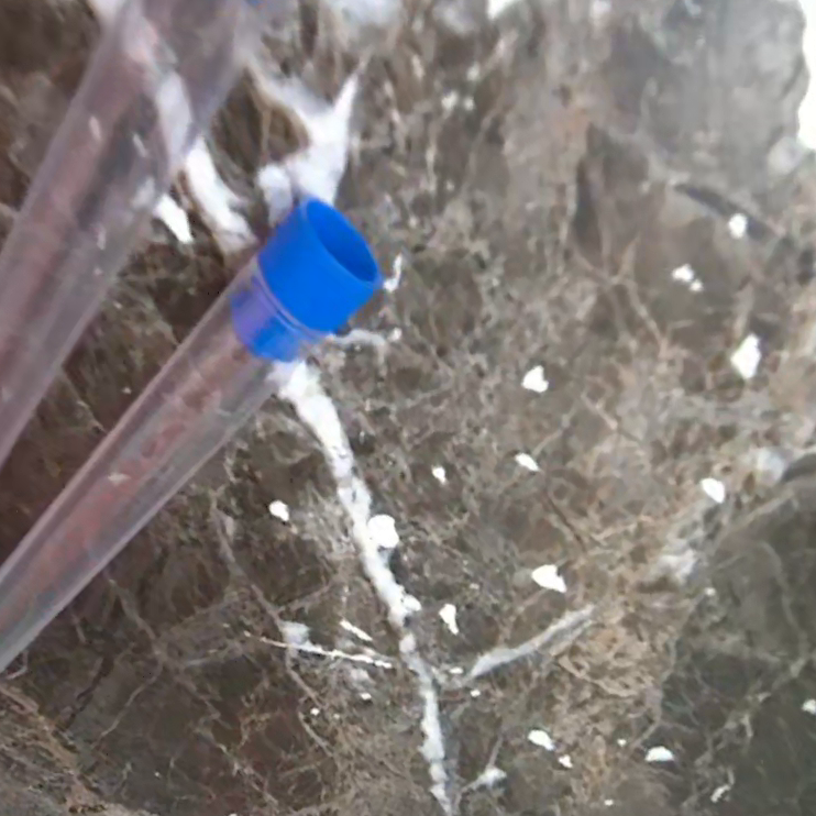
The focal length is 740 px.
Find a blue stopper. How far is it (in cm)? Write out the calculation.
Location: (311, 277)
Endpoints: (244, 341), (355, 230)
Size in pixels = sqrt((355 - 244)^2 + (341 - 230)^2) = 157 px
Real size ≈ 2.4 cm
Depth = focal length * real size / size in pixels = 740 * 2.4 / 157 = 11.3 cm
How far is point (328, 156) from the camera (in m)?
0.105
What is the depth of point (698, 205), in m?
0.107
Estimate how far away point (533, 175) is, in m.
0.105
